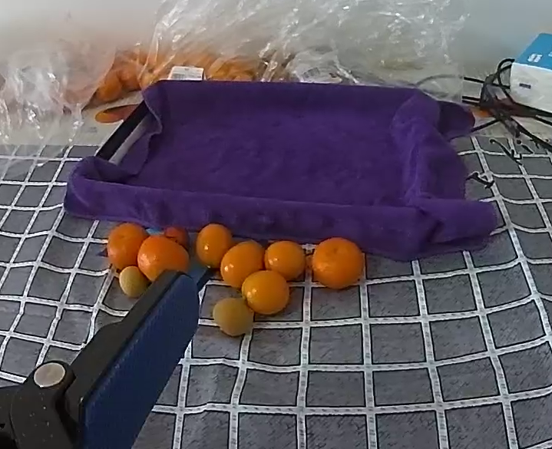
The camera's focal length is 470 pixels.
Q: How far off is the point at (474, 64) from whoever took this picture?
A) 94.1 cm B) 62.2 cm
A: B) 62.2 cm
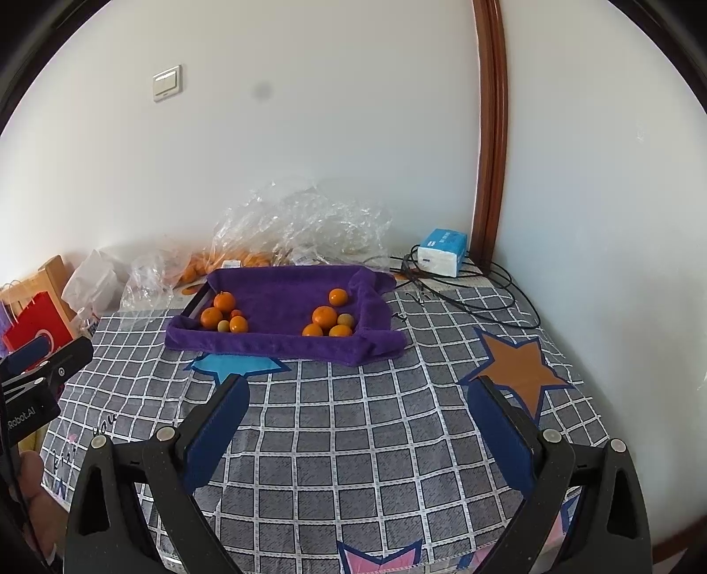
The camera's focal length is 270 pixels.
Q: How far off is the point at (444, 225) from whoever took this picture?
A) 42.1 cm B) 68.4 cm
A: B) 68.4 cm
